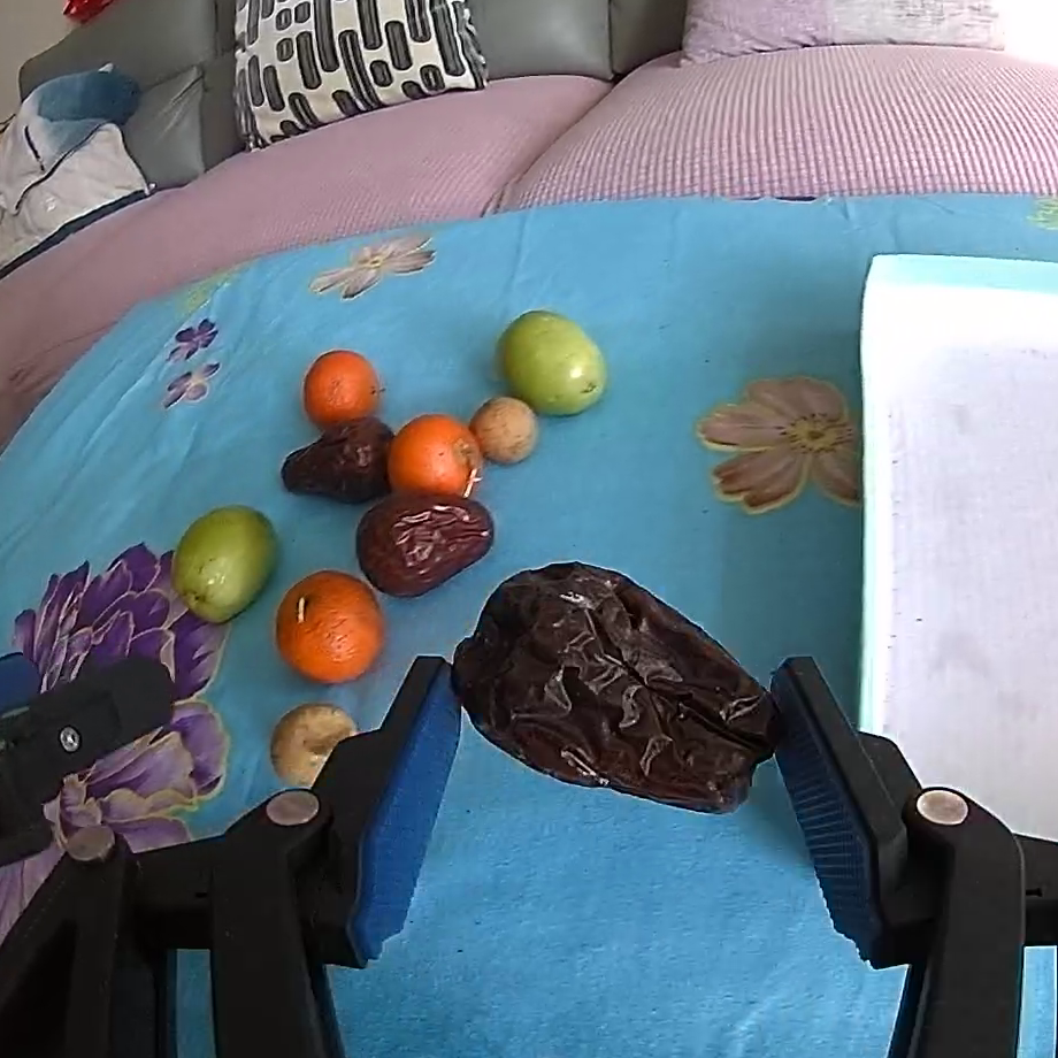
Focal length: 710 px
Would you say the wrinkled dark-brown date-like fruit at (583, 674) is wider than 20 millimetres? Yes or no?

Yes.

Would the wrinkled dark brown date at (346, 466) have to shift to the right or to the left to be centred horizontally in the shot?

right

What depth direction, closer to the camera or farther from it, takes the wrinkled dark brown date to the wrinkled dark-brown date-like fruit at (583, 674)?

closer

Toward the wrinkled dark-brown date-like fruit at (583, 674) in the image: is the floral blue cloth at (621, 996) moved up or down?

up

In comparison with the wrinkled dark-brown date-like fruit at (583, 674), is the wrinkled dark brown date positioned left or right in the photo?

left

